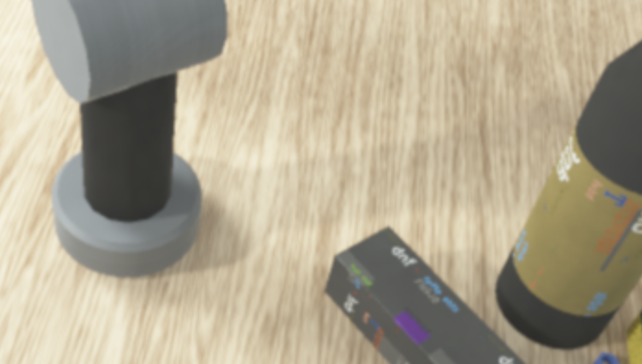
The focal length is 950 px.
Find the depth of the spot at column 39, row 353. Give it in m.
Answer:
0.561
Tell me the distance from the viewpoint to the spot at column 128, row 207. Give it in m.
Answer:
0.583
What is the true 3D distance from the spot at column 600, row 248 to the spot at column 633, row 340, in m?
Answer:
0.108
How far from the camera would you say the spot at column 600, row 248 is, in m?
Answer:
0.551
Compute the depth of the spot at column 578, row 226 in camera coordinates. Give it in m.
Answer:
0.550
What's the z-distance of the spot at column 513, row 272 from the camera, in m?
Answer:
0.617
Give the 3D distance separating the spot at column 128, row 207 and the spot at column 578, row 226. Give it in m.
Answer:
0.267
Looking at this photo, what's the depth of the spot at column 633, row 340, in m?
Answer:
0.627
